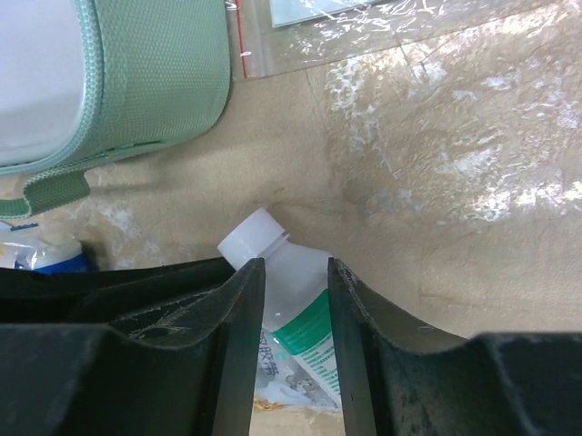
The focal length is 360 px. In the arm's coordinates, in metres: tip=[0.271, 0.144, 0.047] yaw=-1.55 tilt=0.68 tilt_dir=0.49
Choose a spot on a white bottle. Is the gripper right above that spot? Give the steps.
White bottle: pixel (296, 315)
Spot straight below the gripper: (306, 254)
Error right in the image: about 0.001 m
Error up in the image: about -0.022 m
Image right, in the arm's axes = (cos(yaw), sin(yaw)) = (cos(-1.55), sin(-1.55)) = (0.021, -1.000)
Image up, in the arm's axes = (-sin(yaw), cos(yaw)) = (1.000, 0.021)
Move = error right * image right + error up * image up = 0.001 * (0.021, -1.000) + (-0.022) * (1.000, 0.021) = (-0.022, -0.001) m
Goal = tip + move = (0.271, 0.144) + (-0.022, -0.001) = (0.249, 0.143) m
Length of the move = sqrt((-0.022)^2 + (-0.001)^2) = 0.022 m
Lined up (within 0.02 m)? 0.022 >= 0.02, so no
